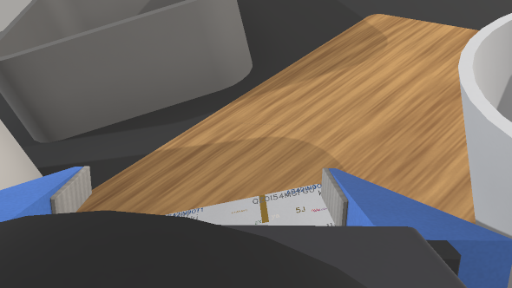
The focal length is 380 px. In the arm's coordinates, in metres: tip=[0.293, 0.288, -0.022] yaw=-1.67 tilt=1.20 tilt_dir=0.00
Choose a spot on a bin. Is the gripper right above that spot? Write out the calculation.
Bin: pixel (122, 50)
Where the gripper would land if lowered vertically: (240, 264)
Offset right in the image ≈ -0.066 m
Offset up in the image ≈ 0.133 m
Image right, in the arm's axes = (cos(yaw), sin(yaw)) = (cos(-1.67), sin(-1.67)) = (-0.099, -0.995)
Image up, in the arm's axes = (-sin(yaw), cos(yaw)) = (0.995, -0.099)
Move = offset right * image right + offset up * image up = -0.066 * (-0.099, -0.995) + 0.133 * (0.995, -0.099) = (0.139, 0.053) m
Goal = tip + move = (0.293, 0.288) + (0.139, 0.053) = (0.432, 0.341) m
Length of the move = sqrt(0.139^2 + 0.053^2) = 0.149 m
Lined up (within 0.02 m)? 0.149 >= 0.02, so no
